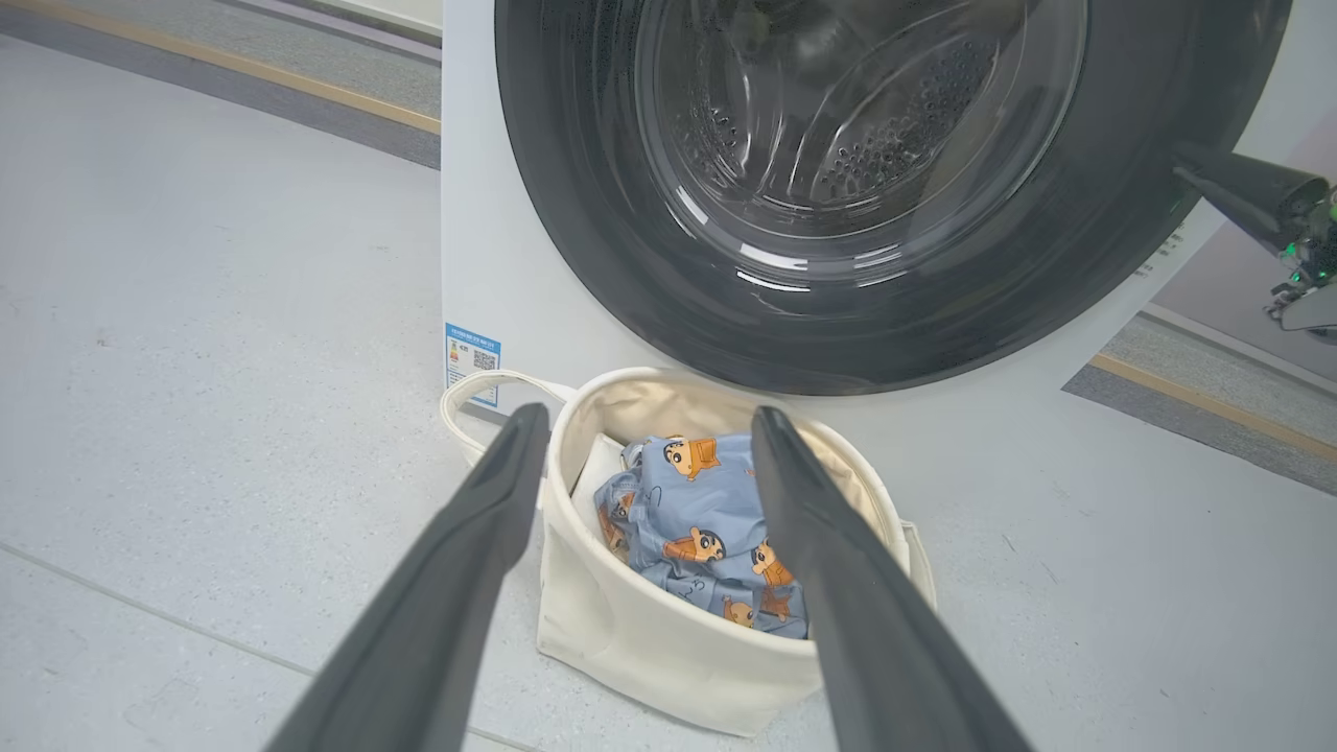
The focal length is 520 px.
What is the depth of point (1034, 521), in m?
0.790
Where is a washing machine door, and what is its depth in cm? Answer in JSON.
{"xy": [586, 210], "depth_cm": 41.8}
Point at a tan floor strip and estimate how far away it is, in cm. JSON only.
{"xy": [1213, 401], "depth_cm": 108.6}
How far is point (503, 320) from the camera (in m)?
0.559
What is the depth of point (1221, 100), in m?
0.285
